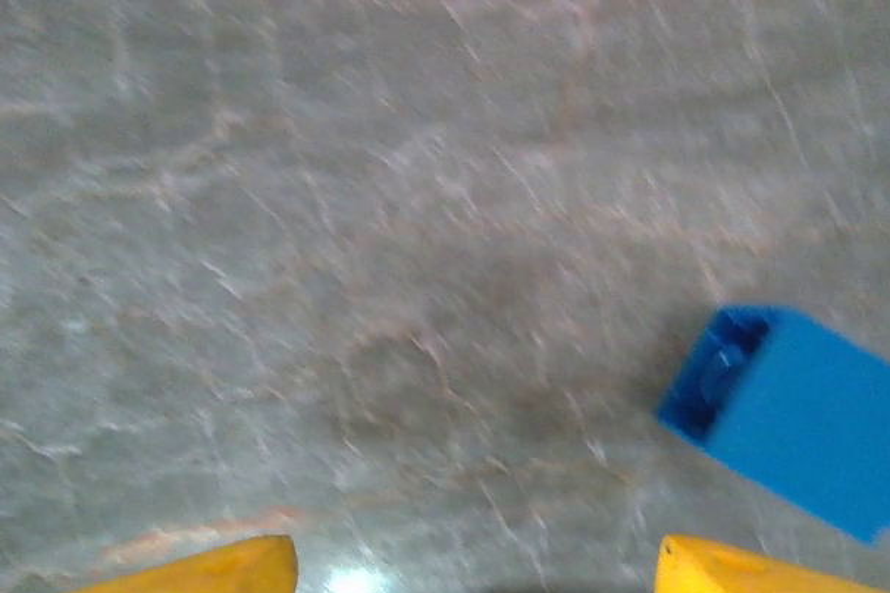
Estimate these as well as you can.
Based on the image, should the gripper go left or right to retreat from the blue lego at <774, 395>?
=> left
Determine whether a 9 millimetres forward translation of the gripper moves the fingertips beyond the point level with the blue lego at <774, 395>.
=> no
